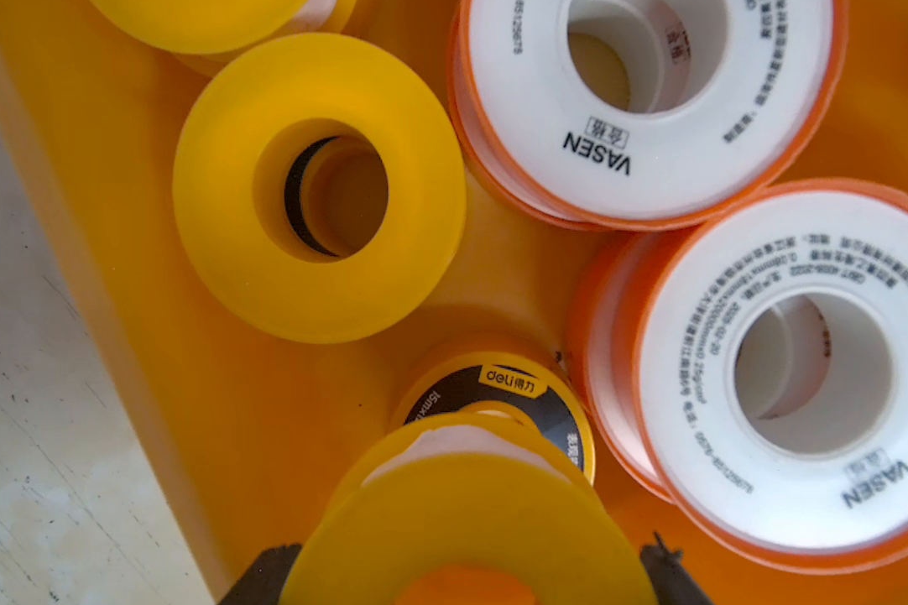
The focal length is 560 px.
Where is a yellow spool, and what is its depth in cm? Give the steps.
Location: (319, 86)
Endpoints: (175, 209), (461, 168)
Size in the image = √((461 − 175)² + (209 − 168)²) = 289 px
True size ≈ 5.6 cm
Distance = focal length × true size ÷ size in the image = 560 × 5.6 ÷ 289 = 10.9 cm
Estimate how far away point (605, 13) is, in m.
0.129
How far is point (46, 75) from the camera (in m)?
0.098
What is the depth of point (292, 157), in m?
0.124
